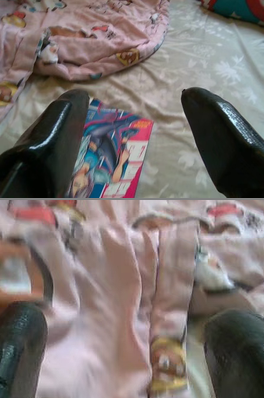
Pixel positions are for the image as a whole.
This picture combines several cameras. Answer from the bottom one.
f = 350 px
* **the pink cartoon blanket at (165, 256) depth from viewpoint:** 414 mm
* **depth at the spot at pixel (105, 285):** 380 mm
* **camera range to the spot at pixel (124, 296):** 381 mm
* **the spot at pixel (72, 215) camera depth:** 554 mm
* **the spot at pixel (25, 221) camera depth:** 341 mm
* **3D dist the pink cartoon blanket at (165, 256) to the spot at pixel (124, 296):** 74 mm
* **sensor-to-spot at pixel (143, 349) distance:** 356 mm
